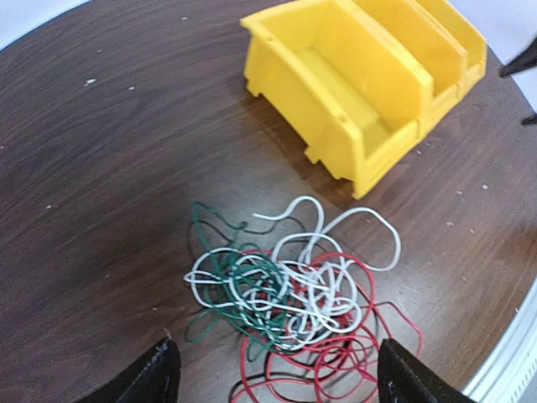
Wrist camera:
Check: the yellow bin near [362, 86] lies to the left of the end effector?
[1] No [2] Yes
1

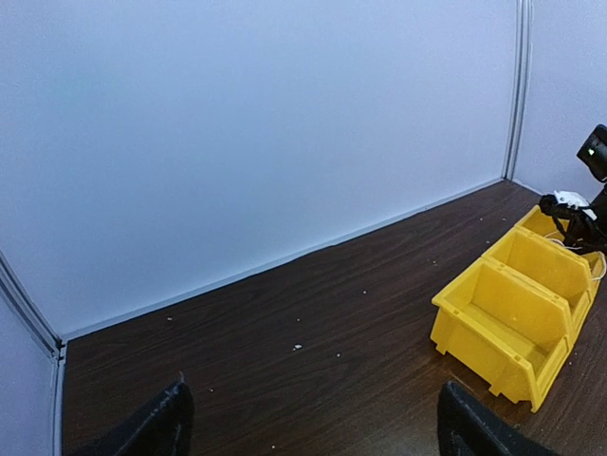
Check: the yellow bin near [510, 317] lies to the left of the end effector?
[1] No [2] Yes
1

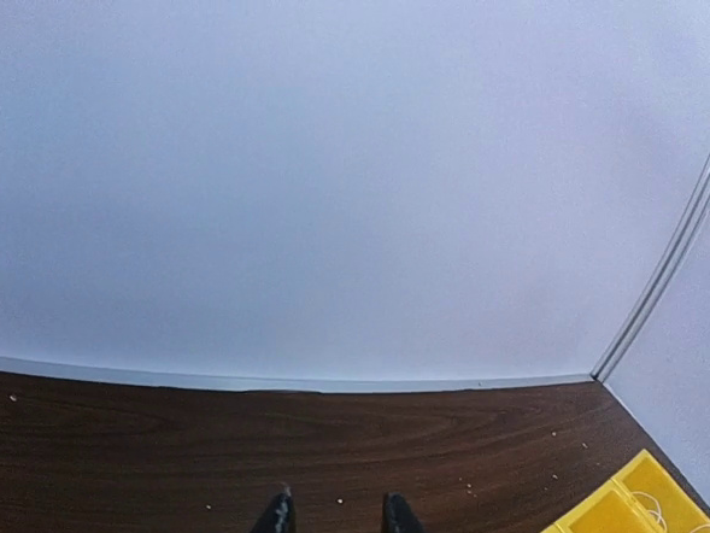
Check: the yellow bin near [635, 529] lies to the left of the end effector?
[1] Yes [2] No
2

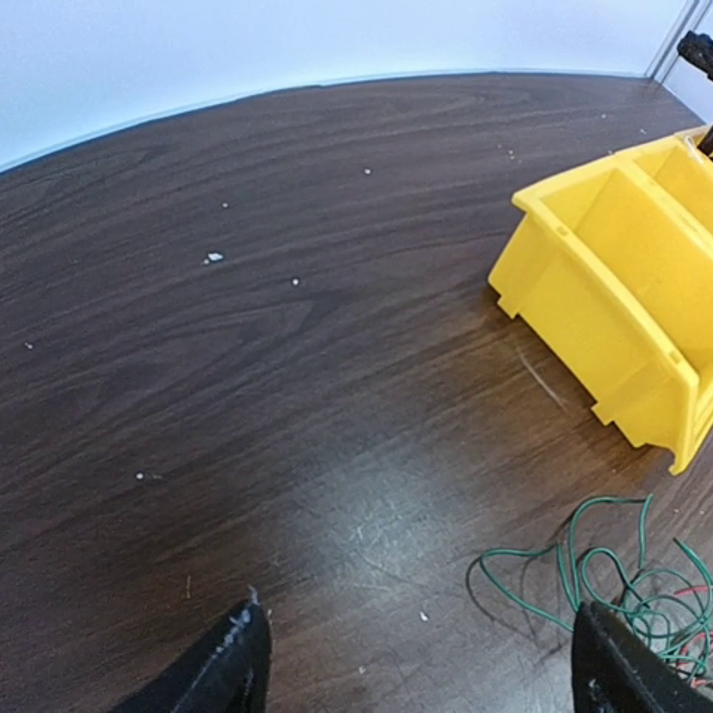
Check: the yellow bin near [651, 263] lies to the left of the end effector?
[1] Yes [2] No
2

